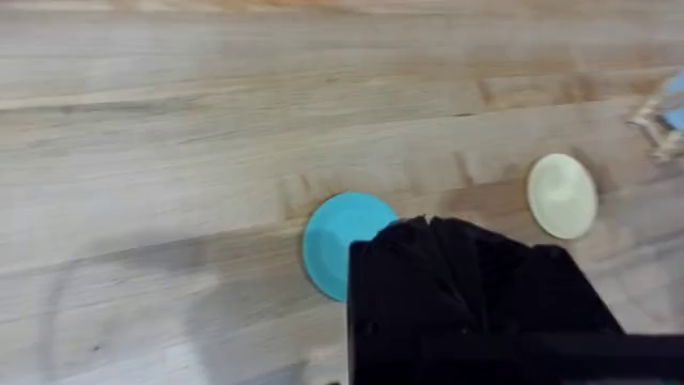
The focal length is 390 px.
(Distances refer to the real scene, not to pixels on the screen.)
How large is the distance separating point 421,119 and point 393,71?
6.7cm

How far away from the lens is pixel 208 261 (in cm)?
36.5

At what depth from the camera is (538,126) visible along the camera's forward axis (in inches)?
20.81

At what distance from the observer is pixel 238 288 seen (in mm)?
369

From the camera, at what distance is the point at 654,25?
64.8 centimetres

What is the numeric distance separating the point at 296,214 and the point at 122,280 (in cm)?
16.7

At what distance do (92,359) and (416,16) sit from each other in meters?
0.501

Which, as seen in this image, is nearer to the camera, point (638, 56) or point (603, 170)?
point (603, 170)

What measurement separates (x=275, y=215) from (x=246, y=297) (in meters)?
0.084

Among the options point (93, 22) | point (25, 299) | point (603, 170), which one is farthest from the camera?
point (603, 170)

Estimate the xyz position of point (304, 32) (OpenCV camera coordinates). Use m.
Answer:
(-0.039, -0.184, 0.438)

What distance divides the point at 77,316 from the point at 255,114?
240 mm

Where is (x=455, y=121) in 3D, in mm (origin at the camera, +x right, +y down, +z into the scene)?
(146, -93, 485)

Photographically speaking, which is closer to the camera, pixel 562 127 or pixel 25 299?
pixel 25 299

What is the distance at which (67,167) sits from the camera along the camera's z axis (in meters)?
0.341

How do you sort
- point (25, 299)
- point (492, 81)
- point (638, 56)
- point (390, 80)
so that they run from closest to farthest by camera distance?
point (25, 299)
point (390, 80)
point (492, 81)
point (638, 56)

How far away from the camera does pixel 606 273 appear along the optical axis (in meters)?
0.527

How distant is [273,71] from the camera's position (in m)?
0.419

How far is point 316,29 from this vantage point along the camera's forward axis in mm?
444

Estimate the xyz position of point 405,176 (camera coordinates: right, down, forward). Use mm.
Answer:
(77, -22, 450)

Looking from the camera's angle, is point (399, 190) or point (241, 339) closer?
point (241, 339)

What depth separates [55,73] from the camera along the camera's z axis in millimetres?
351

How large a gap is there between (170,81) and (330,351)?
1.016 ft
